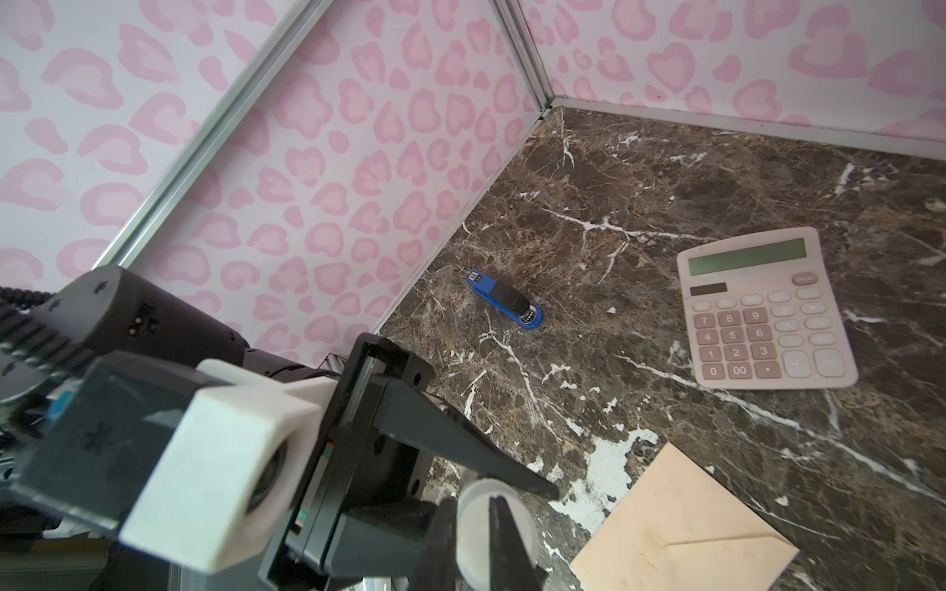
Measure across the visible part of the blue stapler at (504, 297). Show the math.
Real size ≈ 14.4 cm
Edges: (471, 273), (540, 324)
Size in the image = √((540 − 471)² + (324 − 273)²) = 86 px
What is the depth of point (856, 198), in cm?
34.9
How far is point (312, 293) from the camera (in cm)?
68.3
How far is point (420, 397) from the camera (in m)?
0.142
